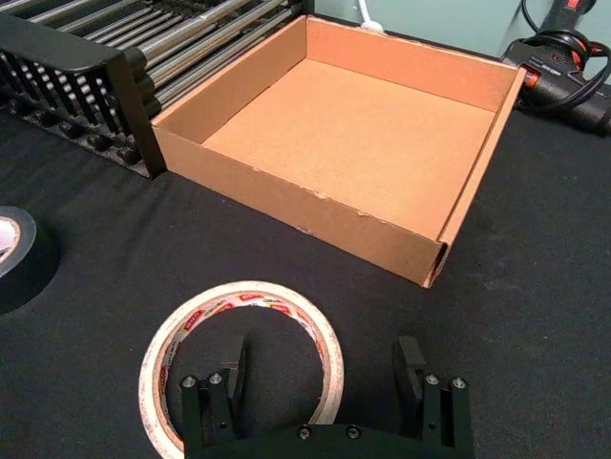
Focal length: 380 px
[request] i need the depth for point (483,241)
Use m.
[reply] 0.228
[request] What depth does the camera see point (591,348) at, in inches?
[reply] 7.3
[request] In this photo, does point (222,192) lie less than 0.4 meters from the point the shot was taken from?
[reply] yes
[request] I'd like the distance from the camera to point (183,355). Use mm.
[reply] 185
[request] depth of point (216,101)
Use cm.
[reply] 28.5
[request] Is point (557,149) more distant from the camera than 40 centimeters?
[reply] no
